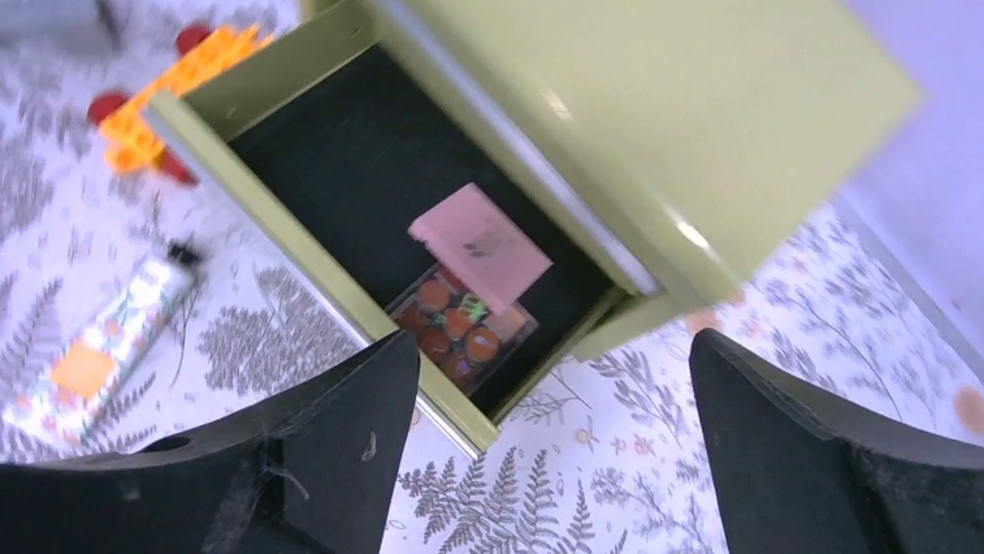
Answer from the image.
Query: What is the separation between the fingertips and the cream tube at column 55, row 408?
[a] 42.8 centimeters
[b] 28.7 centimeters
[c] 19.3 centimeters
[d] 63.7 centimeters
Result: b
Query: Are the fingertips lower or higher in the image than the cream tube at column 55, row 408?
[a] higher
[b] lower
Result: a
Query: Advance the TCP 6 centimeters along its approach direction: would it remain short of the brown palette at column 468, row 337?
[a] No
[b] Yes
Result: b
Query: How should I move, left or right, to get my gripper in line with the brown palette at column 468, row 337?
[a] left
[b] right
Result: a
